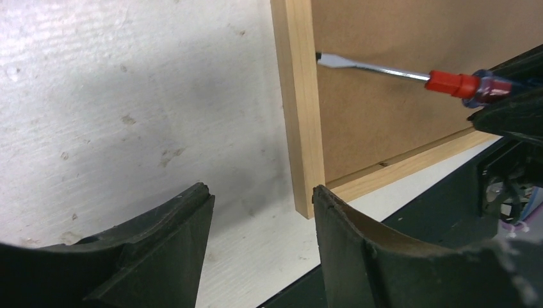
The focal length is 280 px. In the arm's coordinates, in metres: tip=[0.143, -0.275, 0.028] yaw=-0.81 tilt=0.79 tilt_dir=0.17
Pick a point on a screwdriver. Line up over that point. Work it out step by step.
Screwdriver: at (479, 88)
Spot straight below the gripper: (245, 178)
Offset right in the picture: about 0.115 m
Offset up in the picture: about 0.052 m
Picture right, in the arm's axes = (cos(yaw), sin(yaw)) = (cos(-0.81), sin(-0.81)) = (0.689, -0.724)
Picture up, in the arm's axes = (-sin(yaw), cos(yaw)) = (0.724, 0.689)
Move = offset right * picture right + offset up * picture up = 0.115 * (0.689, -0.724) + 0.052 * (0.724, 0.689) = (0.117, -0.047) m
Goal = tip + move = (0.143, -0.275) + (0.117, -0.047) = (0.260, -0.322) m
Length of the move = sqrt(0.117^2 + (-0.047)^2) = 0.126 m
Already lined up (within 0.02 m)? 0.126 >= 0.02, so no
